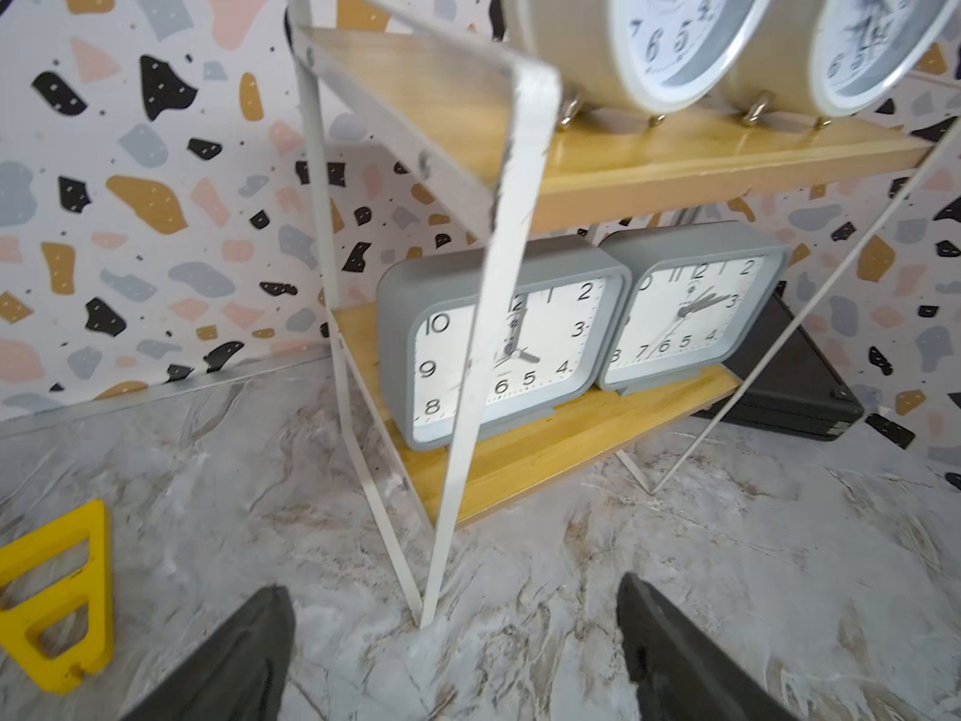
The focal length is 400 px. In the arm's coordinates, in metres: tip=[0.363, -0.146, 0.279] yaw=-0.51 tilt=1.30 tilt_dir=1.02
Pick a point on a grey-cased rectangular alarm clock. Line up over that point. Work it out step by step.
Grey-cased rectangular alarm clock: at (713, 245)
Spot straight below the gripper: below the image
Error right in the image ≈ 0.172 m
Error up in the image ≈ 0.212 m
Image right, in the arm's axes = (cos(yaw), sin(yaw)) = (cos(-0.51), sin(-0.51)) = (0.873, -0.488)
Image up, in the arm's axes = (-sin(yaw), cos(yaw)) = (0.488, 0.873)
Move = error right × image right + error up × image up = 0.172 × (0.873, -0.488) + 0.212 × (0.488, 0.873) = (0.254, 0.101) m
New position = tip + move = (0.363, -0.146) + (0.254, 0.101) = (0.617, -0.045) m
Distance to move = √(0.254² + 0.101²) = 0.273 m
Already lined up (within 0.02 m)? 0.273 ≥ 0.02, so no
